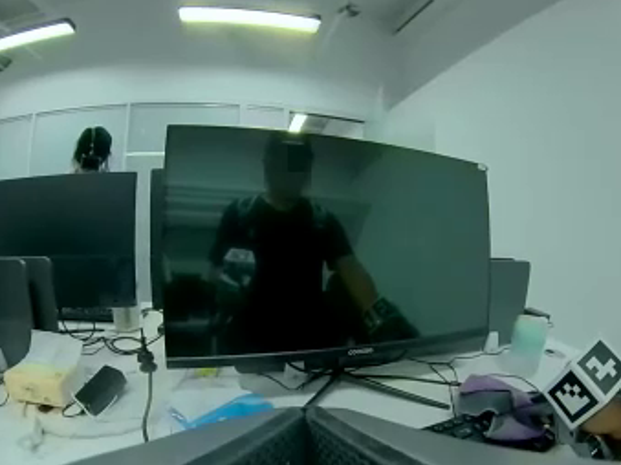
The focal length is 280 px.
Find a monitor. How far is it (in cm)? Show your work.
Pixel: (323, 251)
Opposite edges: (321, 366), (326, 137)
Span in pixels = √((326 - 321)² + (366 - 137)²) = 229 px
Real span ≈ 37.8 cm
Depth = focal length × real span / span in pixels = 280 × 37.8 / 229 = 46.2 cm
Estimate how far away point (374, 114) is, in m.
3.053
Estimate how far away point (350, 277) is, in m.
0.449
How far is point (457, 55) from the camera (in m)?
1.950
